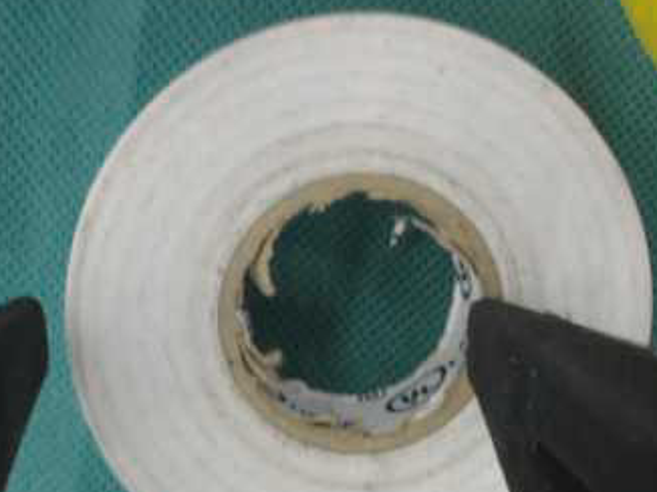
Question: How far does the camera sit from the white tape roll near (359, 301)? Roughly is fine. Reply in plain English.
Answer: Seen from the camera, the white tape roll near (359, 301) lies at a depth of 18 centimetres.

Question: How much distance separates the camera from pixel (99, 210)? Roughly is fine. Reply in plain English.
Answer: The camera sees pixel (99, 210) at a depth of 16 centimetres.

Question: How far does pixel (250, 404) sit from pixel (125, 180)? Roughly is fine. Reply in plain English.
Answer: The distance separating pixel (125, 180) and pixel (250, 404) is roughly 3 centimetres.

